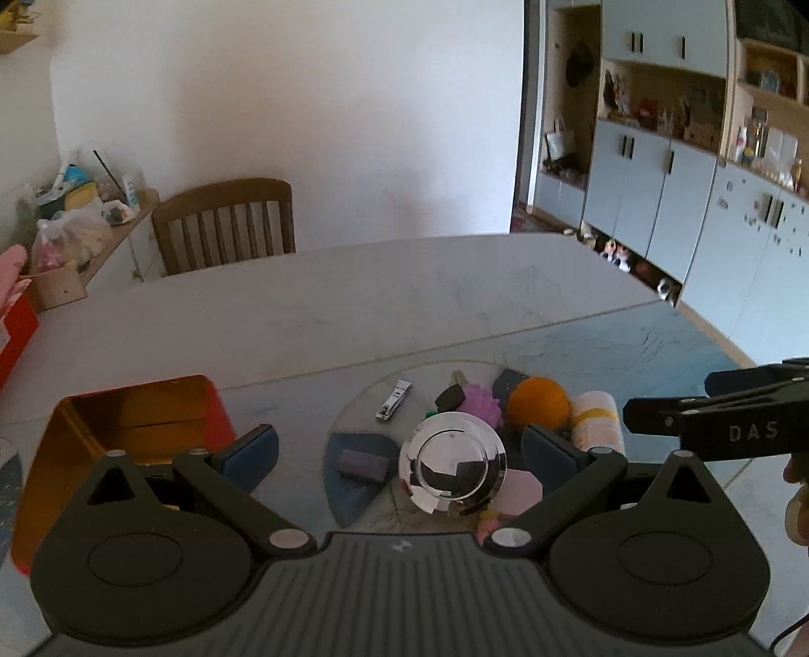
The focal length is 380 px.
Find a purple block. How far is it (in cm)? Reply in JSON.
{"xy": [362, 465], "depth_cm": 28.2}
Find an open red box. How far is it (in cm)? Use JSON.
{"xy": [137, 409], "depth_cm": 28.6}
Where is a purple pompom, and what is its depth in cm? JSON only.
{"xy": [481, 402], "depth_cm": 30.0}
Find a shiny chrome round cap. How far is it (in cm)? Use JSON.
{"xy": [451, 463], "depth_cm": 23.6}
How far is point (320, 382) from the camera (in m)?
0.374
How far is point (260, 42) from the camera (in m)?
0.814
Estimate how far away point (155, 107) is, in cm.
81.4
